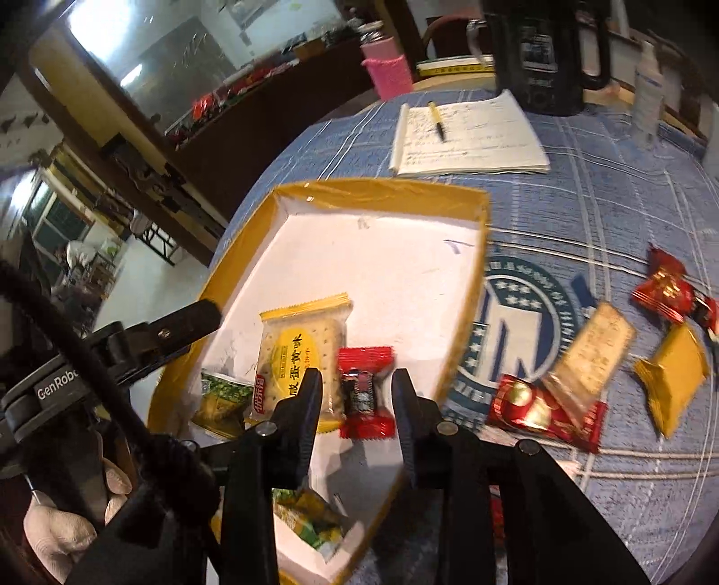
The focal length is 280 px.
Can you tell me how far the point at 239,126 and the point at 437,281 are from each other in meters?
1.181

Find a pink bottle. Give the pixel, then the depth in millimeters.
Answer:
[387,68], 393 millimeters

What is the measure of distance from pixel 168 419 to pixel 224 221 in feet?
3.878

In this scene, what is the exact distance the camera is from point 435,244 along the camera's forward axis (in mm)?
217

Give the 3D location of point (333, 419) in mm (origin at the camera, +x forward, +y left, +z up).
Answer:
(167, 15, -74)

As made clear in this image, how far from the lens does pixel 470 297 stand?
14.8cm

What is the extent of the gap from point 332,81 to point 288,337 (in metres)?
1.371

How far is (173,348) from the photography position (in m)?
0.110

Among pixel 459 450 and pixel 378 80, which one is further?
pixel 378 80

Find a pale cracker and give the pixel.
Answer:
(593,356)

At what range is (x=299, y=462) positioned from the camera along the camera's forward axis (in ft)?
0.228

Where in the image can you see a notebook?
(472, 140)

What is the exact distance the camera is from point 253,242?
10.96 inches

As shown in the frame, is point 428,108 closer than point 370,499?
No

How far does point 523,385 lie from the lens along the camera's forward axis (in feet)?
0.459

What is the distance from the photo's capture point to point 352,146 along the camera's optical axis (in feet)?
1.142

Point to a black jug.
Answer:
(544, 50)

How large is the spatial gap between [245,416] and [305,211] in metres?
0.218

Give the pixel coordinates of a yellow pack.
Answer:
(674, 376)

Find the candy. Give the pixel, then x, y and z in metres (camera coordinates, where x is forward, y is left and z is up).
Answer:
[365, 394], at (0.160, -0.005, -0.054)

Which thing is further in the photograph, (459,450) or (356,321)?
(356,321)

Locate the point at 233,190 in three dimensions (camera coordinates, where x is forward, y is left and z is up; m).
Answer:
(1.110, 0.567, 0.525)

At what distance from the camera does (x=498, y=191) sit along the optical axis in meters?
0.223
